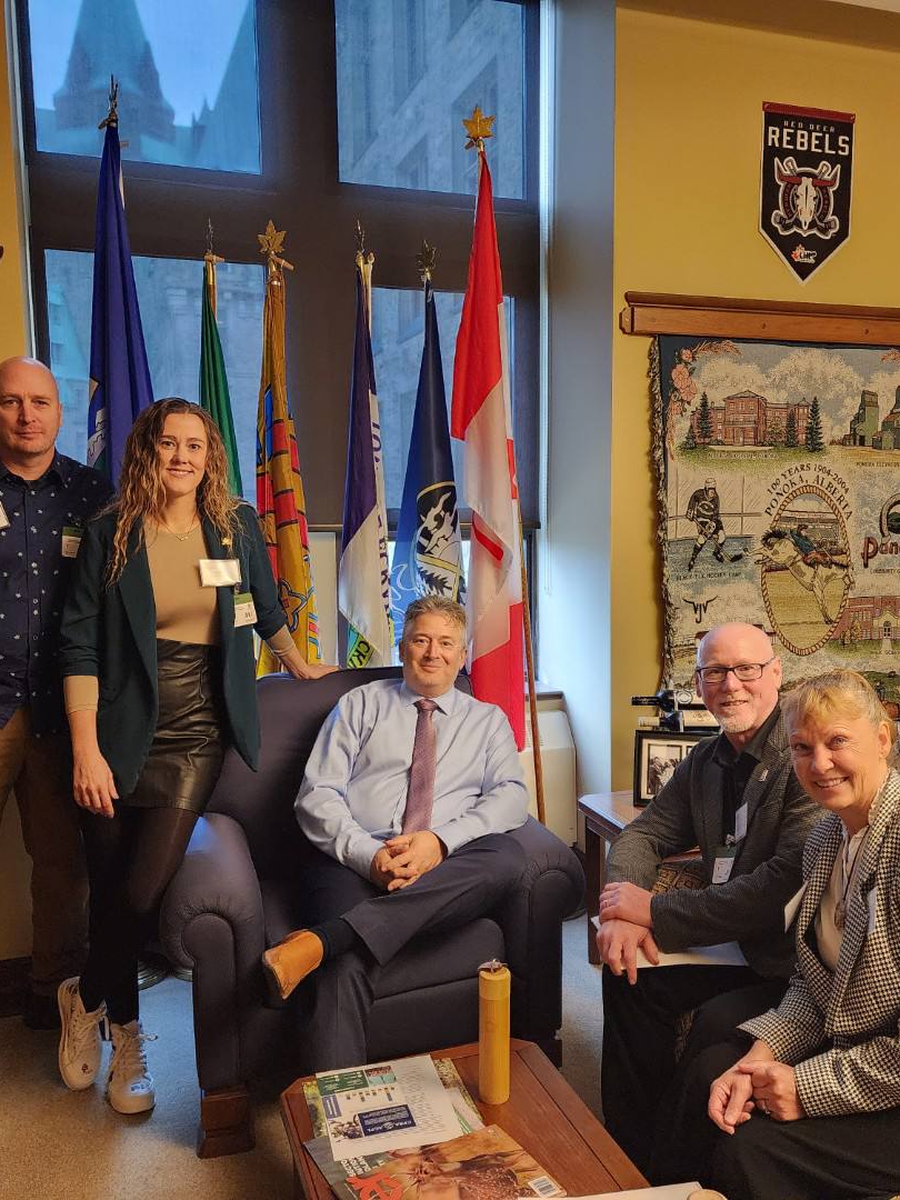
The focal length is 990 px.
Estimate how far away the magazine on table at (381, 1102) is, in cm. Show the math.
Edge pixels: (320, 1120), (453, 1095)
True size across the line of sight: about 21.3 cm
Apparent size = sqrt((453 - 320)^2 + (1120 - 1095)^2) = 135 px
Depth = focal length * true size / apparent size = 990 * 21.3 / 135 = 156.2 cm
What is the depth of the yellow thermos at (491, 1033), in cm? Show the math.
Edge pixels: (494, 962), (493, 1106)
True size across the line of sight: about 23.0 cm
Apparent size = sqrt((494 - 493)^2 + (1106 - 962)^2) = 144 px
Depth = focal length * true size / apparent size = 990 * 23.0 / 144 = 158.1 cm
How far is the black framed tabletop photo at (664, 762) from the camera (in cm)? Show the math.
Edge pixels: (635, 733), (714, 733)
True size across the line of sight: about 21.5 cm
Apparent size = 714 - 635 = 79 px
Depth = focal length * true size / apparent size = 990 * 21.5 / 79 = 269.4 cm
